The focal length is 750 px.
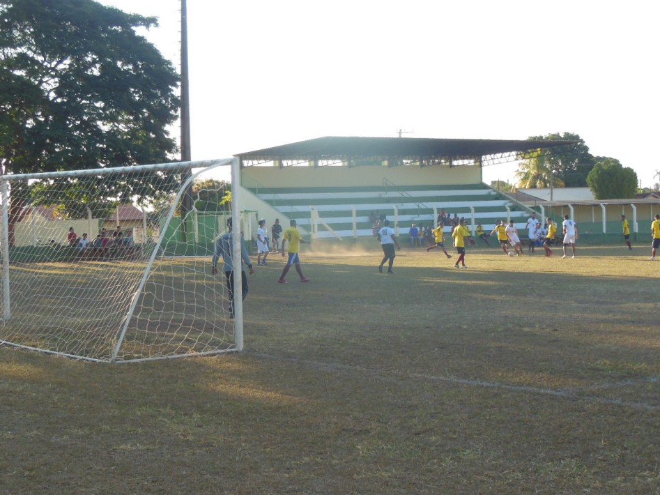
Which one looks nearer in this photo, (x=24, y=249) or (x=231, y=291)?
(x=231, y=291)

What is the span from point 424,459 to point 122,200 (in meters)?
9.87

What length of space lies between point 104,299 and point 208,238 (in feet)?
15.0

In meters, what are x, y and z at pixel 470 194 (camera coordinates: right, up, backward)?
(9.39, 3.53, -50.03)

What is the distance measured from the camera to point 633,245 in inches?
1433

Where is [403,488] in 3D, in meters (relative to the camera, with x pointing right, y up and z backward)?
(0.43, -1.39, -4.32)

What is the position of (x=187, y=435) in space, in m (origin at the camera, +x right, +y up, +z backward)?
(-1.03, -1.36, -5.41)

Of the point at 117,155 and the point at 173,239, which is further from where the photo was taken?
the point at 117,155

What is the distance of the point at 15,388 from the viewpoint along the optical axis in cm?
700

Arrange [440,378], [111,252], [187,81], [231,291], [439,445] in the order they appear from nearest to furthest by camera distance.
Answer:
[439,445] < [440,378] < [231,291] < [111,252] < [187,81]

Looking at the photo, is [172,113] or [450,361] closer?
[450,361]

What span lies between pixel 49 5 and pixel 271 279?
15.2 metres

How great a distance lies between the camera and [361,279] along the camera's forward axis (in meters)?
19.1

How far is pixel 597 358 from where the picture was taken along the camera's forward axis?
7824 mm

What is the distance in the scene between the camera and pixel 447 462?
4741mm

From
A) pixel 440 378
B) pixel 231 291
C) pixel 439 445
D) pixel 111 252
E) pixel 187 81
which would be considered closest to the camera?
pixel 439 445

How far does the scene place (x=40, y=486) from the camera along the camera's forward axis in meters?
4.36

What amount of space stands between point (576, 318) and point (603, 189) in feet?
188

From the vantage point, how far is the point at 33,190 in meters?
12.7

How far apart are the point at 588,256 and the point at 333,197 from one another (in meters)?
22.0

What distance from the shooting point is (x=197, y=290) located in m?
16.4

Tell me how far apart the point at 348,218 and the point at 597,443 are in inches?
1548

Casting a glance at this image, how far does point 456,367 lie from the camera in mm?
7581
